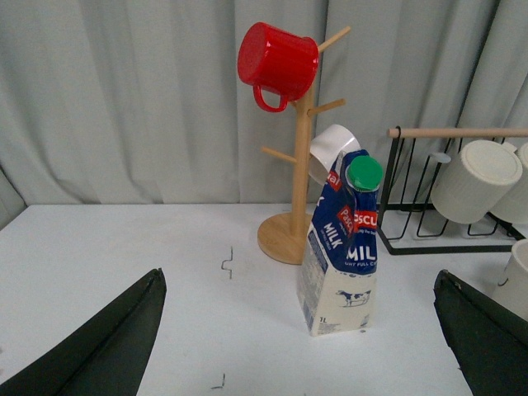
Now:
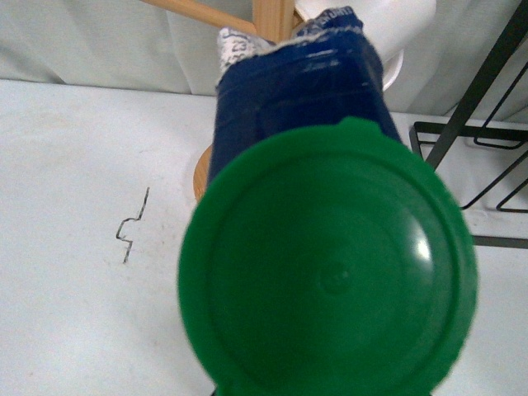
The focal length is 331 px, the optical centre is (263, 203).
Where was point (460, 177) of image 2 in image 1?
[397, 227]
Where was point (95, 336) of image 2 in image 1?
[226, 308]
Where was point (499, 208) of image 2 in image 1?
[418, 235]
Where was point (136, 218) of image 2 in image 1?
[229, 259]
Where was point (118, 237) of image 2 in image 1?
[222, 268]
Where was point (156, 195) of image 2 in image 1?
[237, 249]
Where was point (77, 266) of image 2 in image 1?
[205, 282]
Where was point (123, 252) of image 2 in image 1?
[228, 274]
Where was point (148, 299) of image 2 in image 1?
[248, 291]
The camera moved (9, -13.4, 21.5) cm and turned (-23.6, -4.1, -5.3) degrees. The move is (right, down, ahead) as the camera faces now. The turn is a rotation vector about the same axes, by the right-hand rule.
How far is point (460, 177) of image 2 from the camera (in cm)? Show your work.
In image 1: (397, 227)
Lens distortion: small
Corrected for the turn = (397, 227) rotated by (23.6, 4.1, 5.3) degrees = (437, 100)
Parallax in y = 100 - 177 = -77 px
Pixels from centre = 100 - 203 = -103 px
Depth = (focal length · move down - pixels from centre · move ahead) / parallax = (331 · (-13.4) - (-103) · 21.5) / (-77) = (-4435.4 - (-2214.5)) / (-77) = -2220.9 / (-77) = 28.8 cm
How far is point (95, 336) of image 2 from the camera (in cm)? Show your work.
In image 1: (226, 308)
Lens distortion: small
Corrected for the turn = (226, 308) rotated by (23.6, 4.1, 5.3) degrees = (248, 166)
Parallax in y = 166 - 336 = -170 px
Pixels from centre = 166 - 203 = -37 px
Depth = (focal length · move down - pixels from centre · move ahead) / parallax = (331 · (-13.4) - (-37) · 21.5) / (-170) = (-4435.4 - (-795.5)) / (-170) = -3639.9 / (-170) = 21.4 cm
